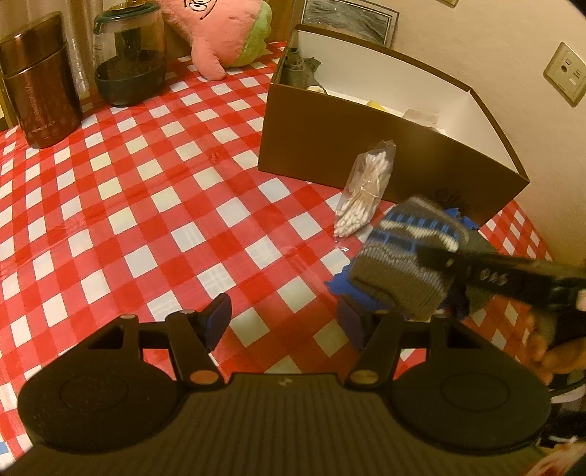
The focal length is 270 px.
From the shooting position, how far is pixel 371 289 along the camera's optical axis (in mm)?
229

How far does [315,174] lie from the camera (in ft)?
1.00

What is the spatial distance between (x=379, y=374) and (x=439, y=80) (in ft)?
1.66

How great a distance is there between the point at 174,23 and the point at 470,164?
483mm

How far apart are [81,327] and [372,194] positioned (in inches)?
11.81

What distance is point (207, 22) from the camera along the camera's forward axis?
1.084ft

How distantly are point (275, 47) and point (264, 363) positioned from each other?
61.3cm

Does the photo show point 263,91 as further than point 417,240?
Yes

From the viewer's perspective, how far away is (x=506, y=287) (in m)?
0.12

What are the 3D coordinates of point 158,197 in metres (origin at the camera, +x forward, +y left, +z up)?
(0.276, 0.138, 0.040)

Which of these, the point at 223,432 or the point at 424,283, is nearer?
the point at 223,432

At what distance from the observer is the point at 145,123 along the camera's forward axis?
0.33 m

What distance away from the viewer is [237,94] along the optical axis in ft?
1.29

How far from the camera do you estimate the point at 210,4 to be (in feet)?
1.04

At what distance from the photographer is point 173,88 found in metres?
0.38

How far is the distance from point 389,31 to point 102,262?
63.4 centimetres

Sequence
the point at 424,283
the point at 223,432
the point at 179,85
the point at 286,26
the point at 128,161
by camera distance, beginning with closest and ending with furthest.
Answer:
the point at 223,432, the point at 424,283, the point at 128,161, the point at 179,85, the point at 286,26

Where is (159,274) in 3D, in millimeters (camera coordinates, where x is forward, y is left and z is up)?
(234, 116, -38)

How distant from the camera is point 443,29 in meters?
0.36

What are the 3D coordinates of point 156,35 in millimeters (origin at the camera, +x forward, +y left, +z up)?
(293, 190, 294)

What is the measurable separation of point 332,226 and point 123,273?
21.9 centimetres

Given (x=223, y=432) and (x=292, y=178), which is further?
(x=292, y=178)

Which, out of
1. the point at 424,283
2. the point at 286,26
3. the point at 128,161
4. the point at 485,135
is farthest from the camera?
the point at 286,26
